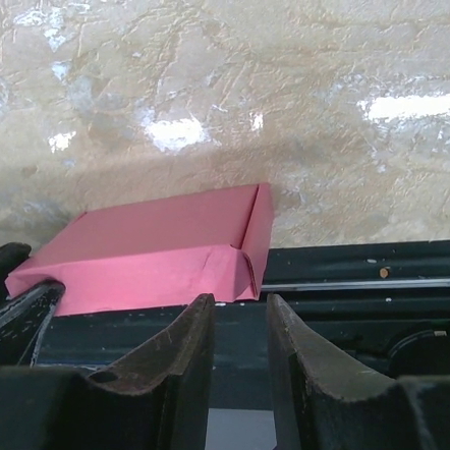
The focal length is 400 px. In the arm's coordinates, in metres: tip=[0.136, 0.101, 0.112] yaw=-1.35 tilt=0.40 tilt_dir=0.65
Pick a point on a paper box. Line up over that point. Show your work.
Paper box: pixel (156, 254)
Going straight down, the gripper lands at: (250, 258)
Gap right in the image ~ -0.042 m
Gap up in the image ~ 0.001 m
Image right, in the arm's axes = (cos(yaw), sin(yaw)) = (cos(-1.35), sin(-1.35)) = (0.219, -0.976)
Image up, in the arm's axes = (-sin(yaw), cos(yaw)) = (0.976, 0.219)
Move = gap right * image right + gap up * image up = -0.042 * (0.219, -0.976) + 0.001 * (0.976, 0.219) = (-0.008, 0.041) m
New position = tip + move = (0.136, 0.101) + (-0.008, 0.041) = (0.128, 0.142) m
Length of the move = sqrt((-0.008)**2 + 0.041**2) = 0.042 m
Lined up before the move (within 0.02 m)? 0.042 >= 0.02, so no
